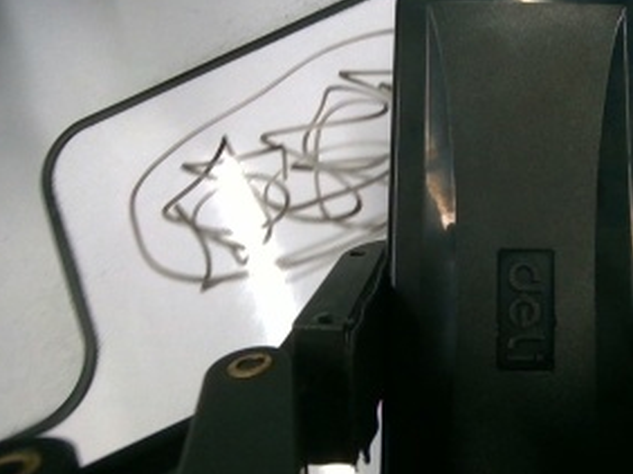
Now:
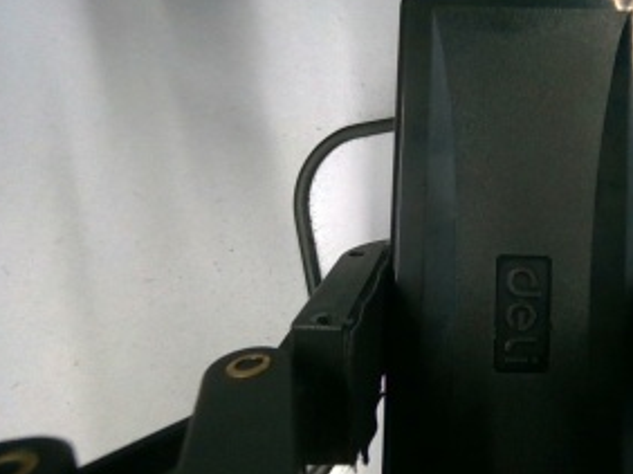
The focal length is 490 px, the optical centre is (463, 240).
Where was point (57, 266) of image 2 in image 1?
out of view
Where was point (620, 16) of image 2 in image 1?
moved
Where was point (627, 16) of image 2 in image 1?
moved
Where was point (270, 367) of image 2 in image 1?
on the gripper
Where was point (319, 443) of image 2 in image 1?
on the gripper
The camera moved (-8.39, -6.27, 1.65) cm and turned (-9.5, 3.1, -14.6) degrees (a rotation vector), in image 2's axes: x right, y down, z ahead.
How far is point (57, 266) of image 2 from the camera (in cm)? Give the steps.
Match in image 1: out of view, so can't triangulate
Depth ~ 11.9 cm
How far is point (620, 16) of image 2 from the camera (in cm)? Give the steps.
Match in image 1: it moved, so can't triangulate
Depth ~ 7.9 cm
